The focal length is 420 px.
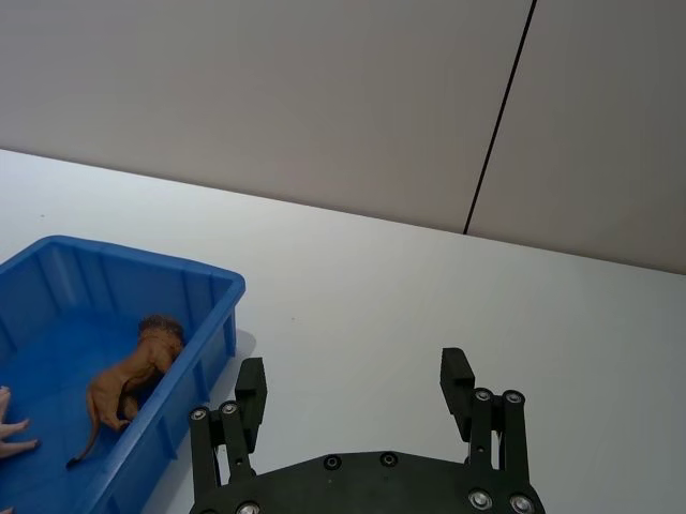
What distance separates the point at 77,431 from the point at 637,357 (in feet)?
1.578

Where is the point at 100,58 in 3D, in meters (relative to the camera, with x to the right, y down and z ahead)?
(-0.305, -0.253, 0.529)

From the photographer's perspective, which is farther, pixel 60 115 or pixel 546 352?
pixel 60 115

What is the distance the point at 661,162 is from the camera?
469 millimetres

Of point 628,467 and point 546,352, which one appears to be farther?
point 546,352

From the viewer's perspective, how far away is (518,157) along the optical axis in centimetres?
50.0

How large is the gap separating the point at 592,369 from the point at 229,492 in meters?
0.380

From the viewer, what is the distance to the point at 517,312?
440mm

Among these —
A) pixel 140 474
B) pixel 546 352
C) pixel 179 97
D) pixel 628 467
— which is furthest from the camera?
pixel 179 97

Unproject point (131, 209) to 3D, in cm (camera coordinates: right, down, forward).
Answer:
(-26.4, -6.1, 52.8)

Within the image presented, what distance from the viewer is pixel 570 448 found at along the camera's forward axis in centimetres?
31.7

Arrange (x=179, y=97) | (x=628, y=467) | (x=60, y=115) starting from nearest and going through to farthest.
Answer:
(x=628, y=467) < (x=179, y=97) < (x=60, y=115)

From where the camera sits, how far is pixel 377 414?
1.068ft

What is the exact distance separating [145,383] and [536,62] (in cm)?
47.8

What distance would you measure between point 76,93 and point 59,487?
1.668ft

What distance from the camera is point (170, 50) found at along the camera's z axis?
1.665 ft

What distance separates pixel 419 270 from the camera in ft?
1.587

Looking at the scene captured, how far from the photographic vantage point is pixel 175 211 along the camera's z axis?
21.04 inches

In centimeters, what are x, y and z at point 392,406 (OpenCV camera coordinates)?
(4.1, 11.8, 33.3)

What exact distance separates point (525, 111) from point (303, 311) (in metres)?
0.330

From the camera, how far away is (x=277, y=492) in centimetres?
10.8

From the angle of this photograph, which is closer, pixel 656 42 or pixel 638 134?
pixel 656 42

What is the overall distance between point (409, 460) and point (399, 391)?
0.240 meters
